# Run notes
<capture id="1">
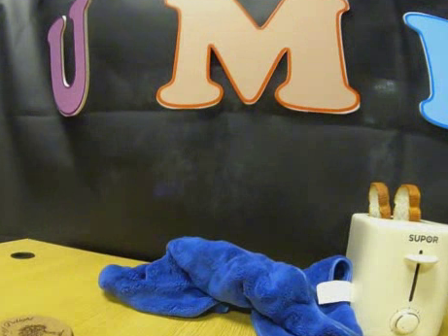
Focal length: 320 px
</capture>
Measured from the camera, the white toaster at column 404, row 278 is 30 centimeters away.
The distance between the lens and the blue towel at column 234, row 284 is 37 centimeters.
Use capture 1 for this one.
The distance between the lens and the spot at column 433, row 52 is 52 centimeters.
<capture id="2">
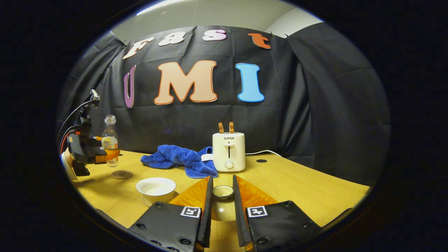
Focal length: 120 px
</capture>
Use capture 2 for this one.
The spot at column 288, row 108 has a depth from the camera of 62 centimeters.
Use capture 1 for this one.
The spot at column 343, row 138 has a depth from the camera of 56 centimeters.
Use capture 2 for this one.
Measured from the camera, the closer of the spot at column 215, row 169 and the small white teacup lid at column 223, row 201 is the small white teacup lid at column 223, row 201.
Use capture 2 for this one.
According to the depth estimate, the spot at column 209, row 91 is 64 centimeters from the camera.
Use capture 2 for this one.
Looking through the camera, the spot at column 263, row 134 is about 66 centimeters away.
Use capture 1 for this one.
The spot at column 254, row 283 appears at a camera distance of 36 centimeters.
